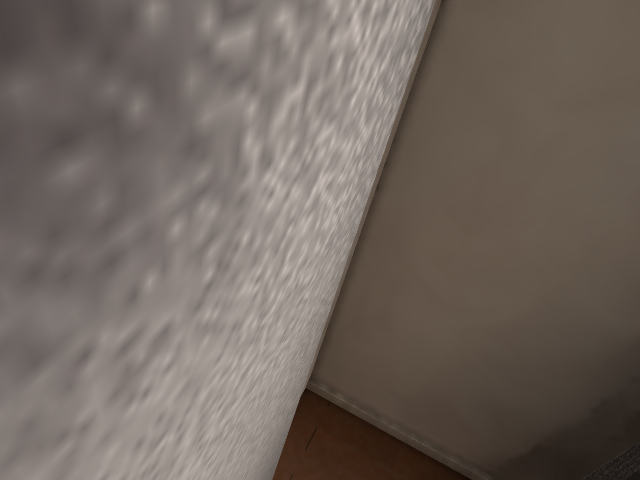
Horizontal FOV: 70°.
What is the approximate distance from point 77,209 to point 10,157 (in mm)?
35

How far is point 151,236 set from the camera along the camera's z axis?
0.209m

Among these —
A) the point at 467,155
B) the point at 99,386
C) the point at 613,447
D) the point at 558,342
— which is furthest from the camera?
the point at 613,447

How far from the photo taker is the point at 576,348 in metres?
1.705

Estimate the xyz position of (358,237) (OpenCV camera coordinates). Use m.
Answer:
(0.155, -0.010, 1.846)

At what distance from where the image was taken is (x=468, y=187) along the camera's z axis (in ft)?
5.026

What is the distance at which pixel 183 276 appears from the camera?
0.257 metres

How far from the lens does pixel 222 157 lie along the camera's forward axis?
0.238 meters

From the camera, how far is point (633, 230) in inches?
54.38

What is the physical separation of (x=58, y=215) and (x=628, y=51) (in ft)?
4.569

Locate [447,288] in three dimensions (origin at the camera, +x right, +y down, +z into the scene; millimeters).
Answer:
(503, 191, 1808)

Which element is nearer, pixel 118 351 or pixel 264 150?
pixel 118 351

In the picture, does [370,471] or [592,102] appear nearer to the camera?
[592,102]

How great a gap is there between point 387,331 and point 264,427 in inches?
52.06

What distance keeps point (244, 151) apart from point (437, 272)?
1616 millimetres

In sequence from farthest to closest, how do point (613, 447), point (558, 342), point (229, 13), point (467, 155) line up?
1. point (613, 447)
2. point (558, 342)
3. point (467, 155)
4. point (229, 13)

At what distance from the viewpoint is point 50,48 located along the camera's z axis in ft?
0.403

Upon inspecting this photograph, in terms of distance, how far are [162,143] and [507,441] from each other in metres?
2.406

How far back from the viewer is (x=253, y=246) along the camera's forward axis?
0.344 m

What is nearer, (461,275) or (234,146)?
(234,146)

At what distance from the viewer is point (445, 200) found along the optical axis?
5.235 feet

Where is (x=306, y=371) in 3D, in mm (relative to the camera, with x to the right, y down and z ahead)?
(-32, 311, 1084)

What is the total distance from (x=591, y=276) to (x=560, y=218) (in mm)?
242
